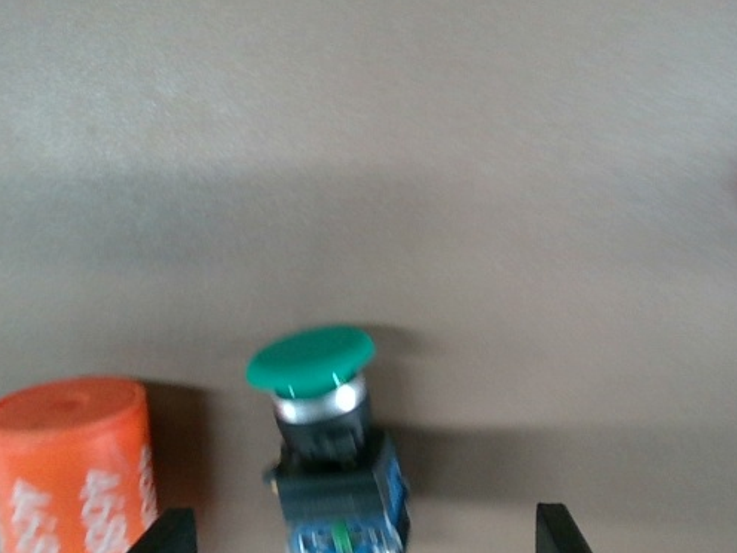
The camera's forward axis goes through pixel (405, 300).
Query: Report the vector from the camera to the green-capped button as three numbers in millimeters, with axes x right, y down, z forward.
Result: -28, 18, 166
Query: If the gripper had to move its fingertip point to the orange cylinder, what x, y, z displacement in millimeters along the camera axes (x right, y down, z forward) would that be?
Result: -89, -21, 2
